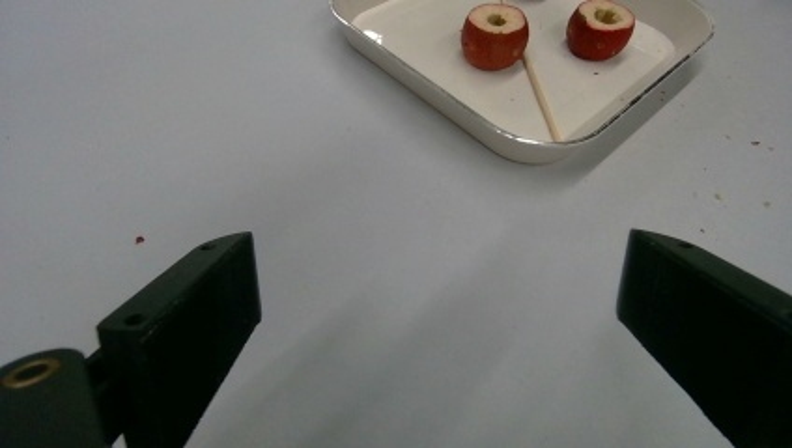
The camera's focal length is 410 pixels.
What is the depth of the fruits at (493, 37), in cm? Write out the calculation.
True size ≈ 3.0 cm
Edge pixels: (462, 37), (527, 37)
Apparent size = 527 - 462 = 65 px
Depth = focal length · true size / apparent size = 410 · 3.0 / 65 = 18.9 cm
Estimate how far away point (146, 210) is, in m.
0.151
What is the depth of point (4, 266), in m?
0.138
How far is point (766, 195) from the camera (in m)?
0.162
